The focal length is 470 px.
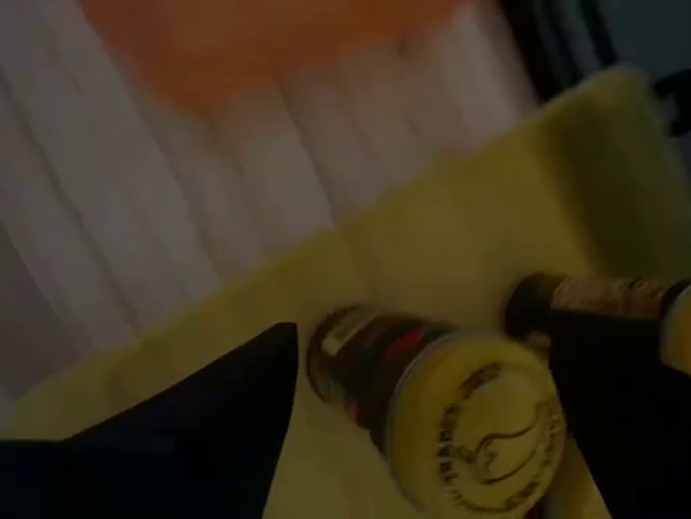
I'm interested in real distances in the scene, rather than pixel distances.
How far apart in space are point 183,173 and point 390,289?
0.346ft

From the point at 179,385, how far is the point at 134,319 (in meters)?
0.133

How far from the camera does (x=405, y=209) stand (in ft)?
0.745

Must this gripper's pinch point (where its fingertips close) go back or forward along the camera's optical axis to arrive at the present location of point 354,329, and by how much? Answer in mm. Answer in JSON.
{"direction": "forward", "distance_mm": 58}

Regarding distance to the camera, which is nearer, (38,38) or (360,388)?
(360,388)

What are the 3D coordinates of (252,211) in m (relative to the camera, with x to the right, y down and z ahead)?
(-0.040, -0.021, 0.209)

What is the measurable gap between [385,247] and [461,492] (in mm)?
129

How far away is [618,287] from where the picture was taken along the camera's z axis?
0.590 feet

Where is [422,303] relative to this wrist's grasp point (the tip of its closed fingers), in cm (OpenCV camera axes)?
(1.9, 0.3, 12.2)

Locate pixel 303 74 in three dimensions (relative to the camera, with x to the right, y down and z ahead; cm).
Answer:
(-1.9, -8.5, 21.6)

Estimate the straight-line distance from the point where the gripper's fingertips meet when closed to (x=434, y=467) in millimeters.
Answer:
33

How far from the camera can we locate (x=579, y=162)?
23.2 cm

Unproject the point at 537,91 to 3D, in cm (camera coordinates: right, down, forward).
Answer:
(10.3, -9.0, 24.2)

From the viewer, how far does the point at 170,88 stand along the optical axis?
19.9 centimetres

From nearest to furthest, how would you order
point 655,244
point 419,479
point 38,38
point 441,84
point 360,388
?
point 419,479 → point 360,388 → point 38,38 → point 655,244 → point 441,84

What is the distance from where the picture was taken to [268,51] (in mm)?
210

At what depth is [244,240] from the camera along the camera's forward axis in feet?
0.682

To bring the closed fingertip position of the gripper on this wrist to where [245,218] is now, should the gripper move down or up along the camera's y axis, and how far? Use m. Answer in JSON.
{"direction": "up", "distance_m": 0.037}

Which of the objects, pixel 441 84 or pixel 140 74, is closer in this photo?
pixel 140 74

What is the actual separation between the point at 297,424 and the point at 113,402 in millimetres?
75

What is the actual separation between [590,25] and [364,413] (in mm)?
235

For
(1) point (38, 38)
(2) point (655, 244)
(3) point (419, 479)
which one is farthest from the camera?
(2) point (655, 244)

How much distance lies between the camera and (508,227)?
0.243 meters

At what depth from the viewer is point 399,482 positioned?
11.7 cm

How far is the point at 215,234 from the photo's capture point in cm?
20.5

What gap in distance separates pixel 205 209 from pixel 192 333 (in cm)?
5.2

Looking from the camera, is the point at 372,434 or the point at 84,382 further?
the point at 84,382
